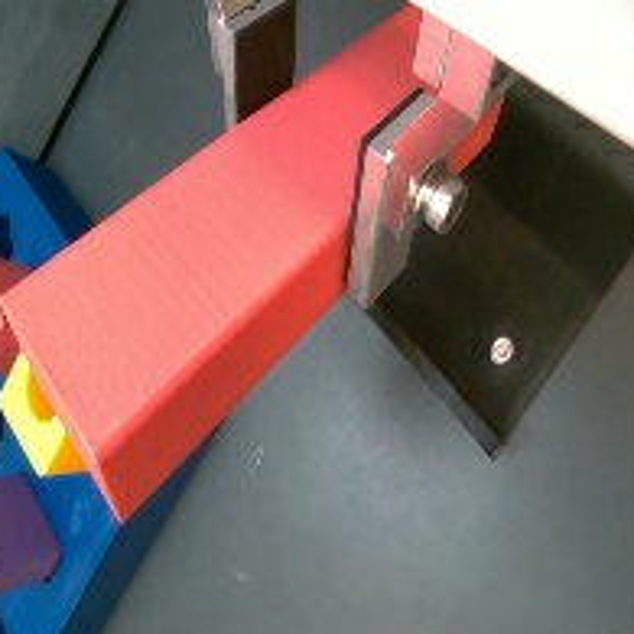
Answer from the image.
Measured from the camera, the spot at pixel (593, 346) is 26 centimeters away.
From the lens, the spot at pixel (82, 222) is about 38 centimeters away.
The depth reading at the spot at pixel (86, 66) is 41 centimeters.
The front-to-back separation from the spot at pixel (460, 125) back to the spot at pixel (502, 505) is 15 centimeters.
